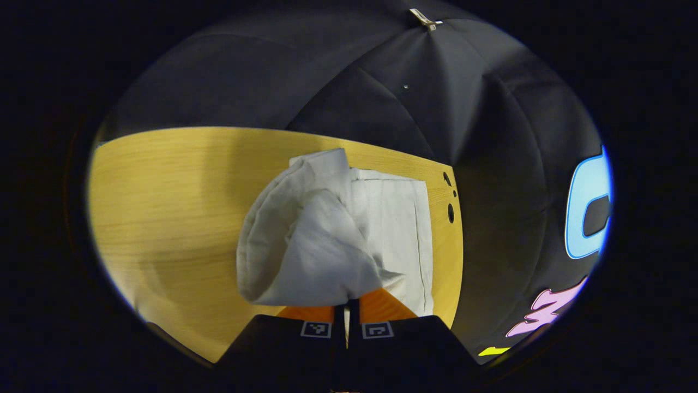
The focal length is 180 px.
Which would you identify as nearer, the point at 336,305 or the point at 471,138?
the point at 336,305

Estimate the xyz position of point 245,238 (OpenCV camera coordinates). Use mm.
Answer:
(-73, 31, 105)

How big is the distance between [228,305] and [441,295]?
40.4 cm

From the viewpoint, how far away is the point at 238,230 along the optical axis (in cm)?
10.8

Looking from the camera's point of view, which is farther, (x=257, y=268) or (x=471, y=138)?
(x=471, y=138)

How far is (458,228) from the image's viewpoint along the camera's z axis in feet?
1.337

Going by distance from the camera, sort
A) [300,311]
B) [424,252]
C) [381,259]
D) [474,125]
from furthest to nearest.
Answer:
[474,125] > [424,252] > [381,259] > [300,311]

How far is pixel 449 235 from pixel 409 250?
7.55 inches

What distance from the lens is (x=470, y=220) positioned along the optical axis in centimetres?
42.5

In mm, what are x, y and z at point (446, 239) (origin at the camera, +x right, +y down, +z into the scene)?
(210, 99, 325)

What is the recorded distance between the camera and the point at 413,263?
223 mm

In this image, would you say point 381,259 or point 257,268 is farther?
point 381,259

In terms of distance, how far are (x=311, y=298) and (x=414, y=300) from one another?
21.1 cm

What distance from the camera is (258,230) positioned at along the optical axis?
108 millimetres

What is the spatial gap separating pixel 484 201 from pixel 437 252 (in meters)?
0.251

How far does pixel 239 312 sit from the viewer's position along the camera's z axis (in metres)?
0.087

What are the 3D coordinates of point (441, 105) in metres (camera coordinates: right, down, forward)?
(0.253, -0.289, 0.360)

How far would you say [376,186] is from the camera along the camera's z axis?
191 mm

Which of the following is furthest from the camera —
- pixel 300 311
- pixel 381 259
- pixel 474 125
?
pixel 474 125

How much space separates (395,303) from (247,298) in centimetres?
10.3

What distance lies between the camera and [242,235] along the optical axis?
0.344 feet

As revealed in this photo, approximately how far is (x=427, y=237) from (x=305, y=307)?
237mm

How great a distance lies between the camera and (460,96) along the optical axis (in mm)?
313
